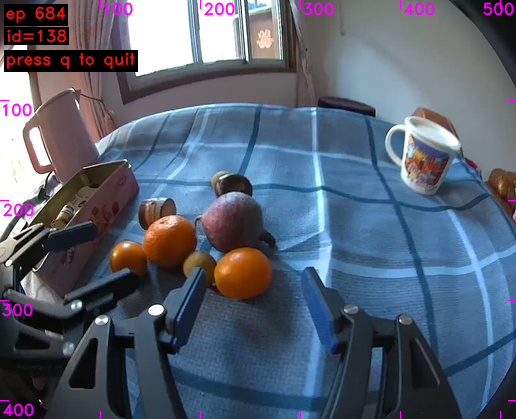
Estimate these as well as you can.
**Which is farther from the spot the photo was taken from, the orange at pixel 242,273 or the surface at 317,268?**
the surface at 317,268

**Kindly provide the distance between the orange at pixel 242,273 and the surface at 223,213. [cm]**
4.7 cm

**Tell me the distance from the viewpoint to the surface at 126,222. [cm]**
20.7 cm

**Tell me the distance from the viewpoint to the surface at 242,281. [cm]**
11.9 cm

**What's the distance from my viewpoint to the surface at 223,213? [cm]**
14.4 cm

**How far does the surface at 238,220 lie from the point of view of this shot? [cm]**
14.6 cm

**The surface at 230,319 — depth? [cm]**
12.7 cm

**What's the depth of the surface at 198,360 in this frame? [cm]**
10.5 cm

